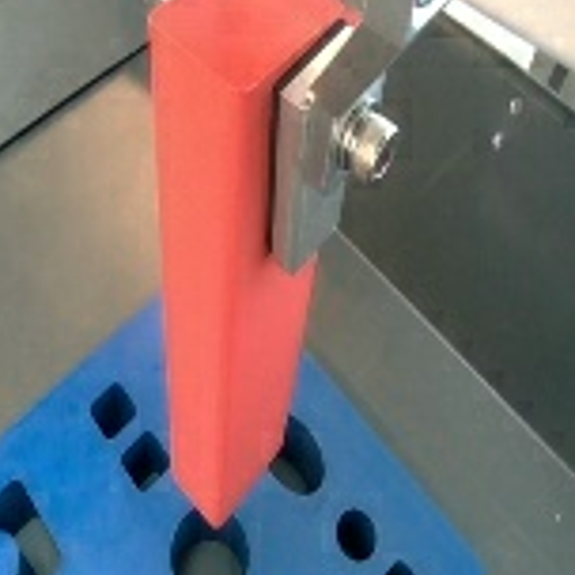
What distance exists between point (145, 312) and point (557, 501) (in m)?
0.289

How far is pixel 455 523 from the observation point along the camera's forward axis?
1.291 feet

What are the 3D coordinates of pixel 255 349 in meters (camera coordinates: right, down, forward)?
(-0.009, 0.013, 0.165)

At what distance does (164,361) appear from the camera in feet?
1.194

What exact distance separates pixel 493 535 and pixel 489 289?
123 millimetres

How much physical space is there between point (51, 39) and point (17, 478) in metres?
0.317

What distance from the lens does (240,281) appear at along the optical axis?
14.1 centimetres

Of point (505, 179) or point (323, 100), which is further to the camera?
point (505, 179)

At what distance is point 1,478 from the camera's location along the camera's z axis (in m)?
0.318

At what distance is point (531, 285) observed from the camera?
15.84 inches

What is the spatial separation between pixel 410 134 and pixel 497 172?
6.3 centimetres

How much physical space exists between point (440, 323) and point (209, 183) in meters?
0.356

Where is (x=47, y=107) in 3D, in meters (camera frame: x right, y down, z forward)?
(-0.216, -0.122, 0.512)

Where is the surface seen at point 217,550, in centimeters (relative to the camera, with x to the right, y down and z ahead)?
(-4.3, 12.2, 35.8)

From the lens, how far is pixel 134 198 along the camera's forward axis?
18.99 inches

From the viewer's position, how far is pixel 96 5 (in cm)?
53.3

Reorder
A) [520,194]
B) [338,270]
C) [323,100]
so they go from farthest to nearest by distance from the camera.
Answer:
[338,270] > [520,194] > [323,100]

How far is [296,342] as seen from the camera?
0.189 meters

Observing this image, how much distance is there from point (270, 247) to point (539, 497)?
33.4cm

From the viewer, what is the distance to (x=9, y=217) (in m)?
0.461

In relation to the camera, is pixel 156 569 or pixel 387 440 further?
pixel 387 440

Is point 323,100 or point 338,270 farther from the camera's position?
point 338,270

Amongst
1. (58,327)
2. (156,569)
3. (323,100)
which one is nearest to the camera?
(323,100)
